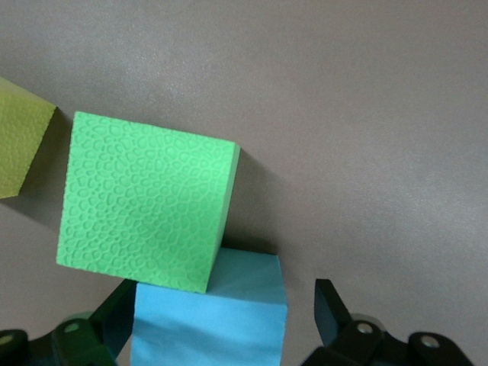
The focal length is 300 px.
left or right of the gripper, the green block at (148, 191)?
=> left
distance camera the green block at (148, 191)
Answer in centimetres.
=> roughly 11 cm
